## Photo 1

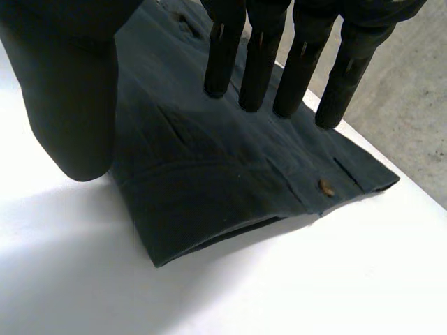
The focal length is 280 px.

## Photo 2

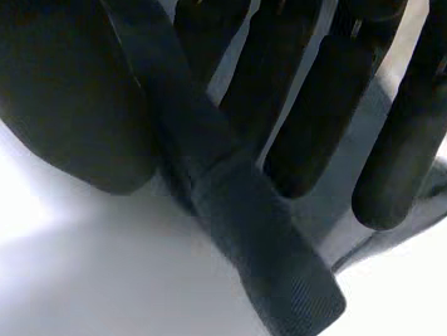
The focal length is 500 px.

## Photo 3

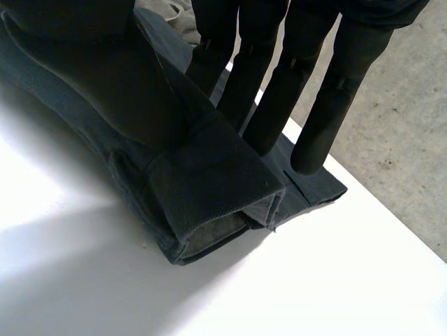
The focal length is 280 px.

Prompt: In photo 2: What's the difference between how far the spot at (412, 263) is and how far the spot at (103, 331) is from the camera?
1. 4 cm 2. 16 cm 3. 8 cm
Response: 2

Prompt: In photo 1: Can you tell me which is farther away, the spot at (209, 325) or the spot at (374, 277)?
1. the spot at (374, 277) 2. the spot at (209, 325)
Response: 1

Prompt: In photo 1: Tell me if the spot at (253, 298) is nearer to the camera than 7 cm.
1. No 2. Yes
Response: 1

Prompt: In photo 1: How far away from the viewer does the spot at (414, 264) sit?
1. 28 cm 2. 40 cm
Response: 1

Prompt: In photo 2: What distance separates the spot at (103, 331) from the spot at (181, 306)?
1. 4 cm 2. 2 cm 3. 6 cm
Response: 1

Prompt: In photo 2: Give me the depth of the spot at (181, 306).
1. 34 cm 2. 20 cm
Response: 2

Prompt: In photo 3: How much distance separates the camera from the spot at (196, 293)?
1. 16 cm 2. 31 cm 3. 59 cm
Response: 1

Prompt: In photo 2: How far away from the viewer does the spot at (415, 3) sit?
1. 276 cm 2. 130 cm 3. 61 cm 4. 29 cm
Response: 3

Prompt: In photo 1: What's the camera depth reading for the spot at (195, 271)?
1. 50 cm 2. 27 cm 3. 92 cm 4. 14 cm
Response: 4

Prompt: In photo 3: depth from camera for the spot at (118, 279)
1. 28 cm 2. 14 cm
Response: 2

